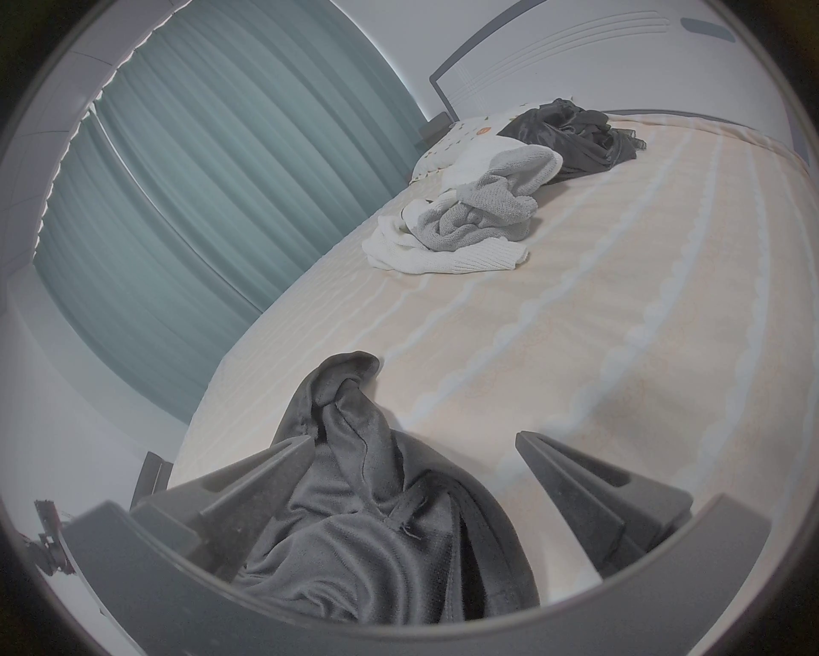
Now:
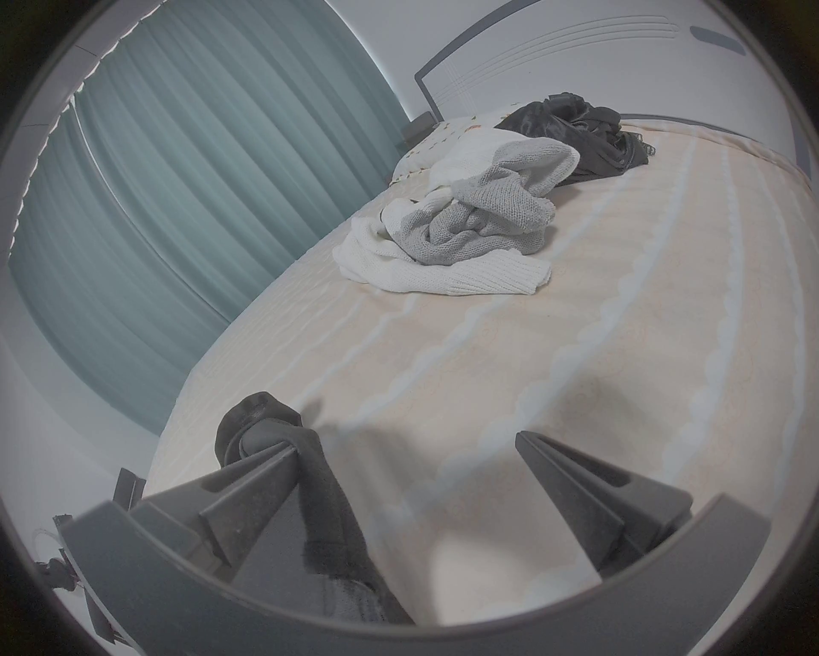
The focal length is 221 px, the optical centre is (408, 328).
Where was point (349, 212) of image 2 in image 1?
[371, 209]
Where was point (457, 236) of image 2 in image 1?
[460, 229]
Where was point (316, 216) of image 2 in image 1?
[340, 213]
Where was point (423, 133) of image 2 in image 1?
[440, 133]
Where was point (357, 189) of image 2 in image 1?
[379, 187]
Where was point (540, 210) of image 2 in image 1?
[520, 206]
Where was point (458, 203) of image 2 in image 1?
[461, 203]
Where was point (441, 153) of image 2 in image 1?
[456, 154]
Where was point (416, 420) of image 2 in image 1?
[425, 355]
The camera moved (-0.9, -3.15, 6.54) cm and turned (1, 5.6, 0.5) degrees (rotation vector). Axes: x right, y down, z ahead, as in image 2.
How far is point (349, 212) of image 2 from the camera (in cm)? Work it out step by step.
In image 1: (371, 209)
Lens distortion: too large to triangulate
Estimated depth ≈ 125.3 cm
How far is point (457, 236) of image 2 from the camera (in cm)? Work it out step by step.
In image 1: (460, 229)
Lens distortion: small
With the camera's turn undone = (460, 229) rotated by (-1, -5.6, -0.5) degrees = (437, 235)
Parallax in x = 437 - 457 = -20 px
Pixels from centre = 437 - 408 = 29 px
Depth = (focal length · move right - pixels from centre · move ahead) / parallax = (221 · (-0.9) - 29 · 6.54) / (-20) = (-198.9 - 189.66) / (-20) = -388.56 / (-20) = 19.4 cm
